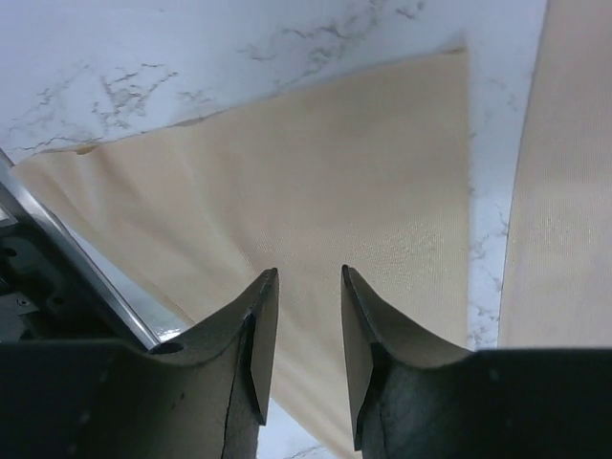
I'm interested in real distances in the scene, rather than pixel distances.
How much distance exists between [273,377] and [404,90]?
0.24 meters

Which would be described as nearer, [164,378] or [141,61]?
[164,378]

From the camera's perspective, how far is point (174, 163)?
18.3 centimetres

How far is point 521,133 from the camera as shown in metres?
0.19

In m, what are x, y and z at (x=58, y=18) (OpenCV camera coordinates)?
(-0.096, -0.081, 0.141)

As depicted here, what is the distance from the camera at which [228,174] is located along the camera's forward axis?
189mm

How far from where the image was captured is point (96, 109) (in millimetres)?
163

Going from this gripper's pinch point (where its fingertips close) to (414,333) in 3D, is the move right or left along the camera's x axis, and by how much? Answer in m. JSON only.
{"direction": "right", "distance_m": 0.025}

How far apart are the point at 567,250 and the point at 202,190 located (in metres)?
0.23

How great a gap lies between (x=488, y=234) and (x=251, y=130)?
0.516 ft

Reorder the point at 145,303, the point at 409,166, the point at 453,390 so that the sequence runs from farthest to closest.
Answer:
the point at 145,303 → the point at 409,166 → the point at 453,390

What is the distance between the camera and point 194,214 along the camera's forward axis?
20.3cm

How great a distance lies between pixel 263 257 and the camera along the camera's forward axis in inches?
8.91

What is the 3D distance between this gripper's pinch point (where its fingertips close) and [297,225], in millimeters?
68

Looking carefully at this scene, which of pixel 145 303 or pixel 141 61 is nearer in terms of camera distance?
pixel 141 61

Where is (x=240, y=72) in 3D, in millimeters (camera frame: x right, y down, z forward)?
(-30, -68, 160)

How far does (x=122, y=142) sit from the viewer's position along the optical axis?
0.570 ft

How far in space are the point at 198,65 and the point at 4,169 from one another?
10.9 cm

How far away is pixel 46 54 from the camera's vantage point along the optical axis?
0.15 metres

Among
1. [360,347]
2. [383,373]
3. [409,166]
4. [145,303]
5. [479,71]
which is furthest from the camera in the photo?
[145,303]

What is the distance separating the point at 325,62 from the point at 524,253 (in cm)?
18.1

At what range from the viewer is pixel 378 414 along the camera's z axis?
0.07 m

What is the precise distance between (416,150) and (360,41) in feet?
0.20

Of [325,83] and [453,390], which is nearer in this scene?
[453,390]

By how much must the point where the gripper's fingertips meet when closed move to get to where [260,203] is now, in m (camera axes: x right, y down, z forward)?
(-0.026, -0.033, 0.053)

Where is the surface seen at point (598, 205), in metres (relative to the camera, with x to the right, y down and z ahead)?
(0.173, -0.016, 0.224)

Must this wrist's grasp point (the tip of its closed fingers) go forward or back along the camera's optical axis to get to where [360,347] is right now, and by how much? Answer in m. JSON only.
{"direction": "back", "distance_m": 0.060}
